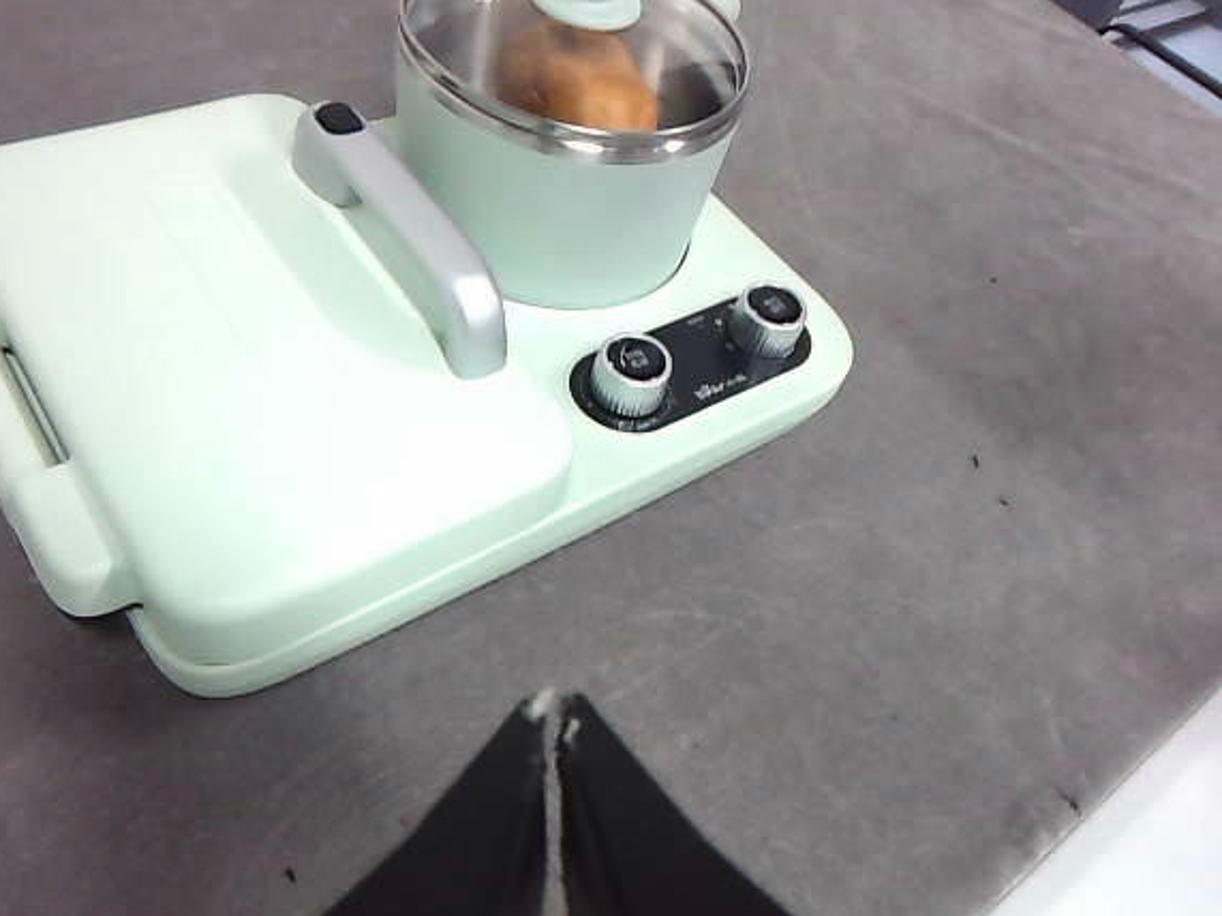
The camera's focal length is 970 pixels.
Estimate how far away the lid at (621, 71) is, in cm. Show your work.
Actual size ≈ 14.6 cm
Edge pixels: (422, 71), (747, 71)
Apparent size = 747 - 422 = 325 px
Depth = focal length * actual size / apparent size = 970 * 14.6 / 325 = 43.6 cm
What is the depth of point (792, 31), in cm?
77.0
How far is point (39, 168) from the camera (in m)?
0.40
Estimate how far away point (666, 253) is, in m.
0.46
